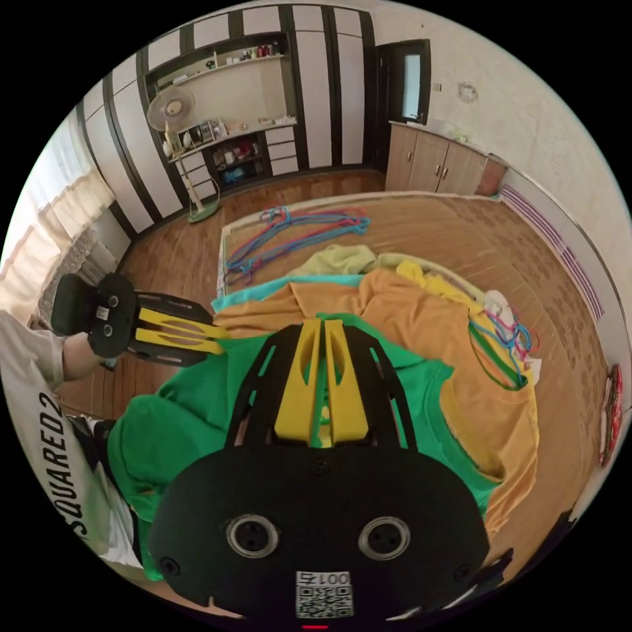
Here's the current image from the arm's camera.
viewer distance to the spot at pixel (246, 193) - 221.4 cm.
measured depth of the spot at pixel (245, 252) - 55.5 cm.
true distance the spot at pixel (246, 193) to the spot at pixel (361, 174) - 183.9 cm.
